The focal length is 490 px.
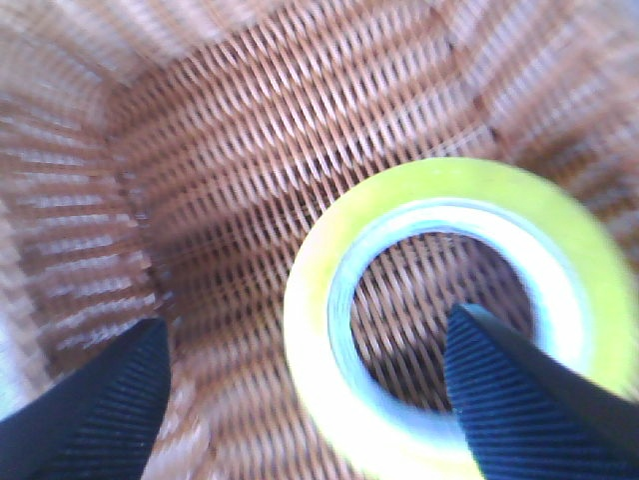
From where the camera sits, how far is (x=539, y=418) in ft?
0.255

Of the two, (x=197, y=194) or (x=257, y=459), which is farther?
(x=197, y=194)

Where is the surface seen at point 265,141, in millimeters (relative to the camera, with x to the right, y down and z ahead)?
(-27, -38, 243)

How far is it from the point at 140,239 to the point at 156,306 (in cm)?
3.5

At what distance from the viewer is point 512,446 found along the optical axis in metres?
0.086

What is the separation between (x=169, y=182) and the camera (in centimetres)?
24.7

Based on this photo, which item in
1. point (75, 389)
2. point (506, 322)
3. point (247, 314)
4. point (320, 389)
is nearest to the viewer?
point (75, 389)

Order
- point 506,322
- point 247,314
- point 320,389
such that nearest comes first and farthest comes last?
point 320,389
point 506,322
point 247,314

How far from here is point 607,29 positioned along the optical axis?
16.8cm

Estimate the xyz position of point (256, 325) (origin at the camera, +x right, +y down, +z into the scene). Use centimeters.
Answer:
(-3.0, 5.0, 22.9)

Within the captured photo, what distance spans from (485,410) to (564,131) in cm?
12.7

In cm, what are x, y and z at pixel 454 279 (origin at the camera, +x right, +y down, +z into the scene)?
(5.9, 2.7, 21.5)

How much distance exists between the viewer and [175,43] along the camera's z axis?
0.251m

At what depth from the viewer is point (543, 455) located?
0.253 feet

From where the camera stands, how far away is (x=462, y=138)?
0.224 metres

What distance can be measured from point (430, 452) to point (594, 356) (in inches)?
2.48

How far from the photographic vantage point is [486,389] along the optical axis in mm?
96

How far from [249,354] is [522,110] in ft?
0.521

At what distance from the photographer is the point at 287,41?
0.248 meters

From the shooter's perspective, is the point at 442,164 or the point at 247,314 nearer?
the point at 442,164

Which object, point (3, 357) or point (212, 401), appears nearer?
point (3, 357)

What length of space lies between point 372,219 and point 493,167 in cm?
4.7

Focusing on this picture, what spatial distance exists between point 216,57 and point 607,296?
0.205m
